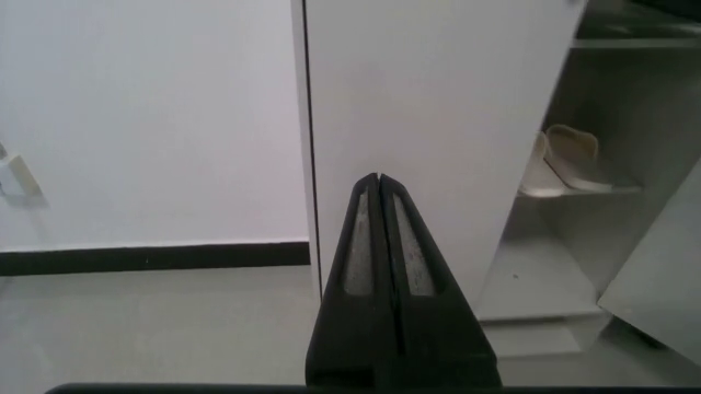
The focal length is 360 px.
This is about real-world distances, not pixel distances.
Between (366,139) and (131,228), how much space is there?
0.570m

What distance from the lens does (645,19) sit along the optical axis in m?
0.421

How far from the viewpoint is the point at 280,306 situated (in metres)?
0.692

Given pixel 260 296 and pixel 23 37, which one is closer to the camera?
pixel 23 37

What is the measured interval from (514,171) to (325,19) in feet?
0.786

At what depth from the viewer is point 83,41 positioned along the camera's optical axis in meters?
0.492

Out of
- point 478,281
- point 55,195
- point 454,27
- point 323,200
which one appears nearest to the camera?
point 454,27

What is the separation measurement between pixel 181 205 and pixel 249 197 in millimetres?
127

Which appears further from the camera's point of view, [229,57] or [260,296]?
[260,296]

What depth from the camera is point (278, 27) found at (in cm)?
49.8

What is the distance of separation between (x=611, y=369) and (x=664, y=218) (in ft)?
1.127

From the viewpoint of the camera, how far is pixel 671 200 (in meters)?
0.426

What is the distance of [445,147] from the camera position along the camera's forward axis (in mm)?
345

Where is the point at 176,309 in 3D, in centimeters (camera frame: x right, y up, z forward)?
(-33.0, -20.5, 68.7)

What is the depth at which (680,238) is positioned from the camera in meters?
0.432

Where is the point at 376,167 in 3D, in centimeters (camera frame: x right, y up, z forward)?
(2.6, 3.3, 35.1)

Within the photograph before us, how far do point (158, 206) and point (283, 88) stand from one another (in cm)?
33.1

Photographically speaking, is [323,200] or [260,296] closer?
[323,200]

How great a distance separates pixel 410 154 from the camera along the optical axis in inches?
13.60

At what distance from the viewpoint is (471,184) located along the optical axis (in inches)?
14.79

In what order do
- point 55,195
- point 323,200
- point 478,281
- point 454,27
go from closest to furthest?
point 454,27 < point 323,200 < point 478,281 < point 55,195

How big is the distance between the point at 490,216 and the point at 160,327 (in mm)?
608

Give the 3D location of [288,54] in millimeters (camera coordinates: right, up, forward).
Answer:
(-87, 214, 517)
